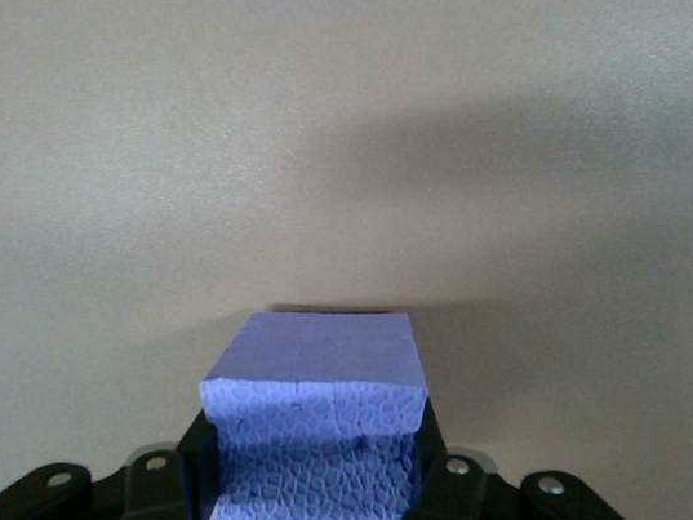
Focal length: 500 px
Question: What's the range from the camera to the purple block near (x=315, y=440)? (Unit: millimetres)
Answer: 136 mm from the camera.

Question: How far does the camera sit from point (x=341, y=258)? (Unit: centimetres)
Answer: Somewhere near 19.5 cm.

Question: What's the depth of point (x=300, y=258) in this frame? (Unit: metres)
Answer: Roughly 0.196 m from the viewpoint.

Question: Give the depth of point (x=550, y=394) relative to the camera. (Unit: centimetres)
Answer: 20.2 cm, roughly.

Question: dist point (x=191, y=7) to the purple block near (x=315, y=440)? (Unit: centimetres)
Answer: Looks like 15.5 cm.

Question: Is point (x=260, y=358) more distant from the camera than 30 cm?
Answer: no

